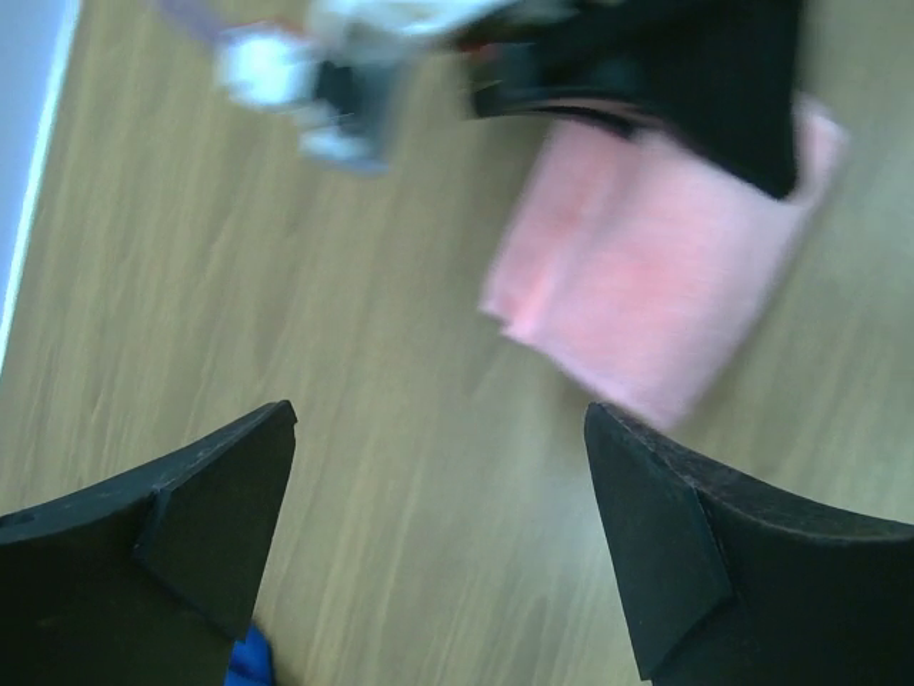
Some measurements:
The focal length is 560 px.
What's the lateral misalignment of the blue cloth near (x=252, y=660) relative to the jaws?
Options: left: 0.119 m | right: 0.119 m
left: 0.119 m
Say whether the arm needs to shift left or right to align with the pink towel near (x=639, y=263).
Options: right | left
right
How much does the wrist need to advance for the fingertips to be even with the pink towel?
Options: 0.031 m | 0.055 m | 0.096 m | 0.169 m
0.096 m
